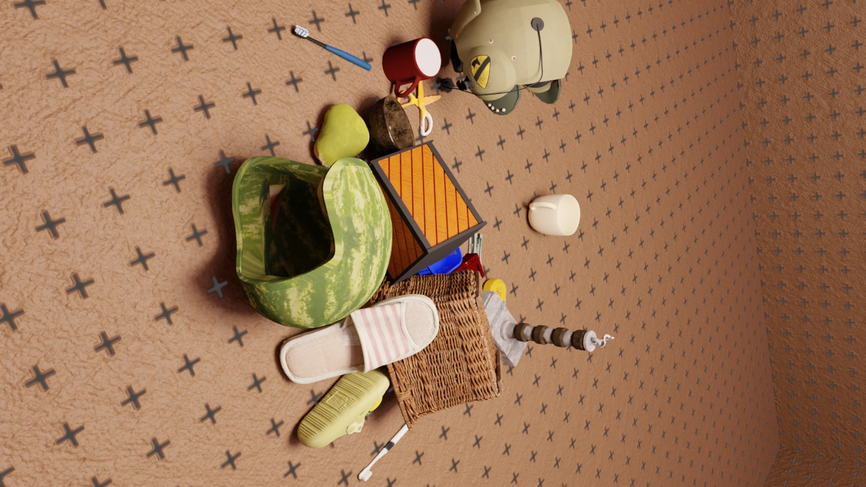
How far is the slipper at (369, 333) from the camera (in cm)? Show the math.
Edge pixels: (282, 369), (438, 312)
Physical size across the view ≈ 26.3 cm
Apparent size = √((438 - 282)² + (369 - 312)²) = 166 px
Focal length ≈ 620 px
Distance = focal length · physical size / apparent size = 620 · 26.3 / 166 = 98.2 cm
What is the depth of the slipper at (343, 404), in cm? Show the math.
Edge pixels: (381, 369), (309, 447)
Physical size across the view ≈ 18.0 cm
Apparent size = √((381 - 309)² + (447 - 369)²) = 106 px
Distance = focal length · physical size / apparent size = 620 · 18.0 / 106 = 105.3 cm
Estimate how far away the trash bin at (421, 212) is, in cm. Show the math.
Edge pixels: (380, 157), (438, 261)
Physical size across the view ≈ 20.3 cm
Apparent size = √((438 - 380)² + (261 - 157)²) = 119 px
Distance = focal length · physical size / apparent size = 620 · 20.3 / 119 = 105.8 cm
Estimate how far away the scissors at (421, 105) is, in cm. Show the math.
Edge pixels: (420, 80), (424, 136)
Physical size across the view ≈ 11.0 cm
Apparent size = √((424 - 420)² + (136 - 80)²) = 56 px
Distance = focal length · physical size / apparent size = 620 · 11.0 / 56 = 121.8 cm
